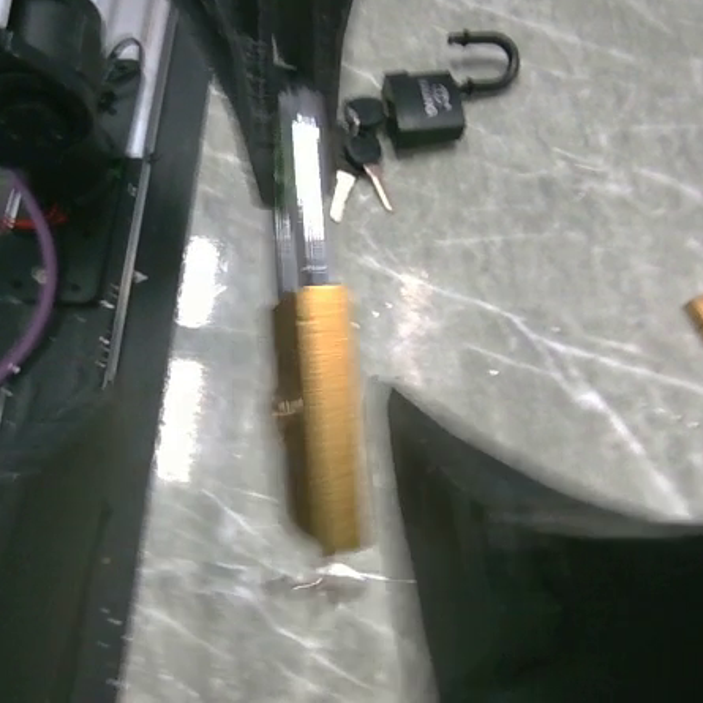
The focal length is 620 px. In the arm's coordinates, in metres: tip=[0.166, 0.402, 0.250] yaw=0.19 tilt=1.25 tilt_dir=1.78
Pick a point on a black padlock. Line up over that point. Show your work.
Black padlock: pixel (425, 117)
Going straight down, the gripper lands at: (286, 496)
Gap right in the image ≈ 0.097 m
Gap up in the image ≈ 0.243 m
Image right, in the arm's axes = (cos(yaw), sin(yaw)) = (cos(0.19), sin(0.19)) = (0.982, 0.189)
Image up, in the arm's axes = (-sin(yaw), cos(yaw)) = (-0.189, 0.982)
Move = gap right × image right + gap up × image up = 0.097 × (0.982, 0.189) + 0.243 × (-0.189, 0.982) = (0.049, 0.257) m
Goal = tip + move = (0.166, 0.402) + (0.049, 0.257) = (0.215, 0.659) m
Length of the move = √(0.049² + 0.257²) = 0.262 m
Lined up to begin with (within 0.02 m)? 0.262 ≥ 0.02, so no
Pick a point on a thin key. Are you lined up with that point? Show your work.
Thin key: pixel (362, 146)
Going straight down, the gripper lands at: (286, 496)
Gap right in the image ≈ 0.055 m
Gap up in the image ≈ 0.233 m
Image right, in the arm's axes = (cos(yaw), sin(yaw)) = (cos(0.19), sin(0.19)) = (0.982, 0.189)
Image up, in the arm's axes = (-sin(yaw), cos(yaw)) = (-0.189, 0.982)
Move = gap right × image right + gap up × image up = 0.055 × (0.982, 0.189) + 0.233 × (-0.189, 0.982) = (0.010, 0.239) m
Goal = tip + move = (0.166, 0.402) + (0.010, 0.239) = (0.176, 0.641) m
Length of the move = √(0.010² + 0.239²) = 0.239 m
Lined up (within 0.02 m)? 0.239 ≥ 0.02, so no
